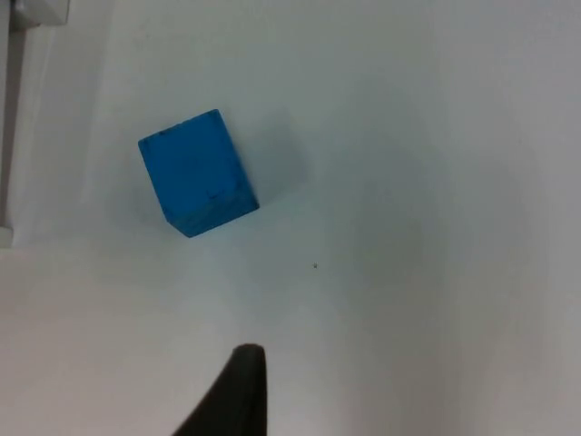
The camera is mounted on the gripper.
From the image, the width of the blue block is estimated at 0.048 metres.
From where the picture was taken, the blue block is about 0.300 metres away.
